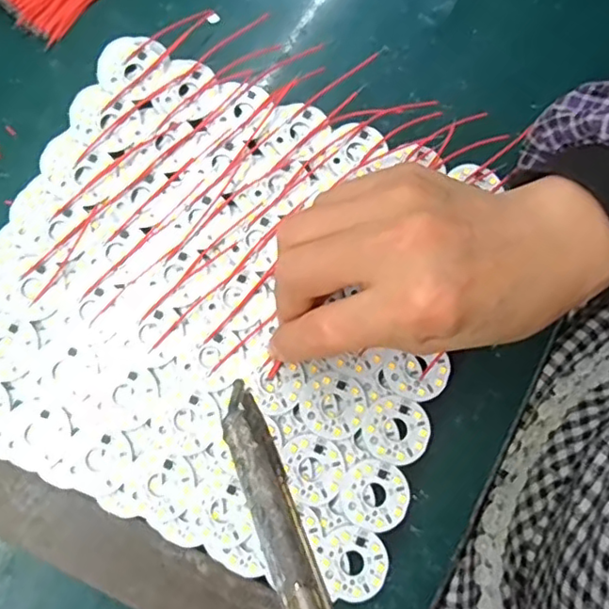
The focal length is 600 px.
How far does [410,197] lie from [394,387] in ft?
0.328

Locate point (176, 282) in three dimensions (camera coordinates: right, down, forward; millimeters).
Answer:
(-63, -11, 288)

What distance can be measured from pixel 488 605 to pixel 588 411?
0.124 meters

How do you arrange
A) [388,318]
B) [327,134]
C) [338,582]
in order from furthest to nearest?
1. [327,134]
2. [338,582]
3. [388,318]

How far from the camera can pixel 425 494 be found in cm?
30.4

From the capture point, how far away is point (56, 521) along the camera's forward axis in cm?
27.1

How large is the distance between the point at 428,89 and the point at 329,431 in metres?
0.197

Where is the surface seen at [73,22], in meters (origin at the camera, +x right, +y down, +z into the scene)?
(-0.132, -0.162, 0.328)

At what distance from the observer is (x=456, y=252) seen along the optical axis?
8.64 inches

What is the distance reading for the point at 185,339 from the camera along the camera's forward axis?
28.4 cm

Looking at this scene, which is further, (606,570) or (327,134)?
(327,134)

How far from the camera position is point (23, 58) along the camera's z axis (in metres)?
0.321

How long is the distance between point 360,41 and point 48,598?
0.334 meters

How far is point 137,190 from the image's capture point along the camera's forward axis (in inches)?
11.57

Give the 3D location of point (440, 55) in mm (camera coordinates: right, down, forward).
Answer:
(76, -142, 343)

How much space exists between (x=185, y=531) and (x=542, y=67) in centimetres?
31.8

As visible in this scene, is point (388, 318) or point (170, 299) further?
point (170, 299)

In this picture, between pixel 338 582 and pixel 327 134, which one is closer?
pixel 338 582

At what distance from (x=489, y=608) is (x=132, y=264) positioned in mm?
276

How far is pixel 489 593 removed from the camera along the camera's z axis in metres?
0.353

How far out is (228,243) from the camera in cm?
29.3

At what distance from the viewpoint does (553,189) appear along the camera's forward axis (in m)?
0.255

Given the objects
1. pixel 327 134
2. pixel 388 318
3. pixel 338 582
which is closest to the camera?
pixel 388 318
